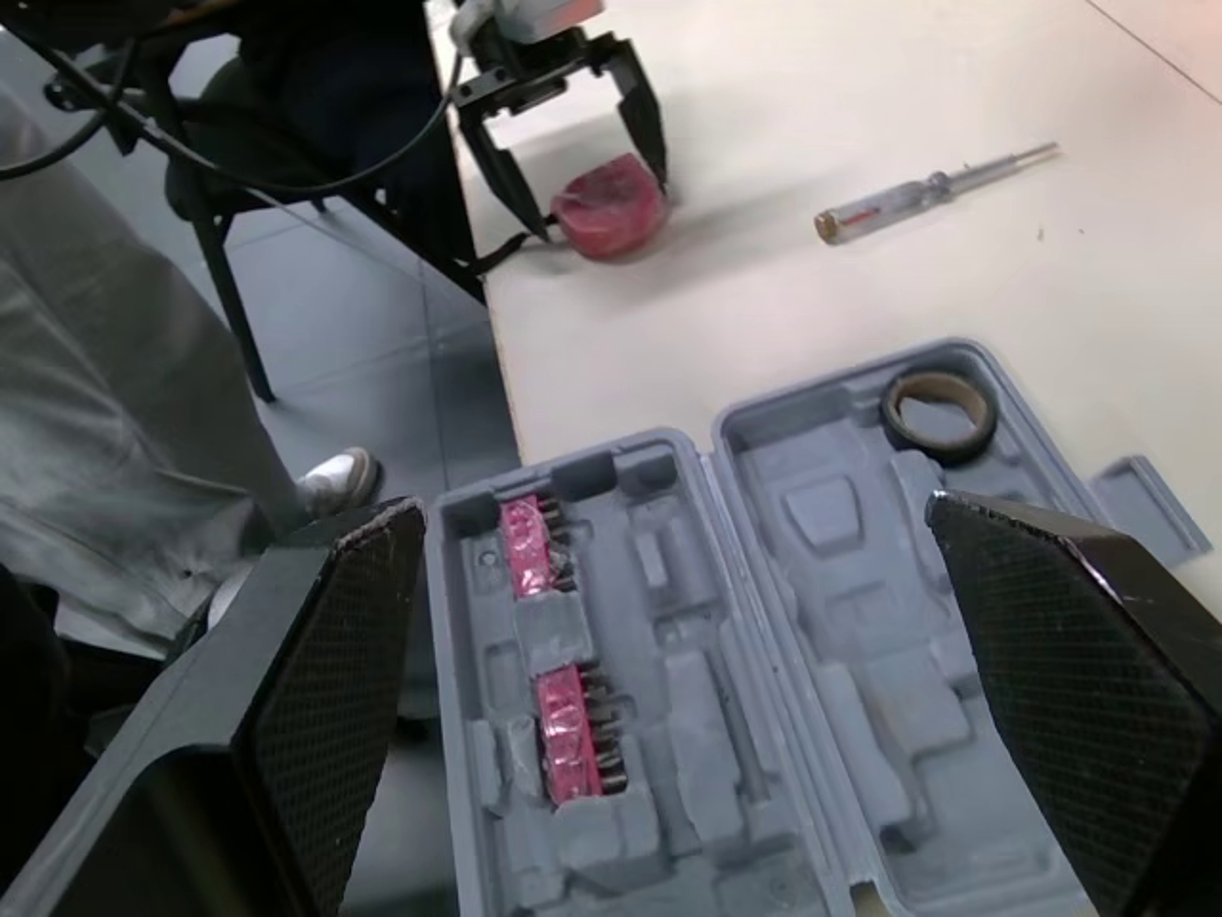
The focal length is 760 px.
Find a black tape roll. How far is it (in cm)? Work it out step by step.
Location: (944, 386)
Edge pixels: (884, 395), (994, 435)
Size in the image = sqrt((994 - 884)^2 + (435 - 395)^2) = 117 px
Physical size ≈ 4.5 cm
Depth = focal length * physical size / size in the image = 760 * 4.5 / 117 = 29.2 cm
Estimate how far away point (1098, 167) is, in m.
0.382
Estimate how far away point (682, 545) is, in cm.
30.7
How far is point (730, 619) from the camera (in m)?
0.277
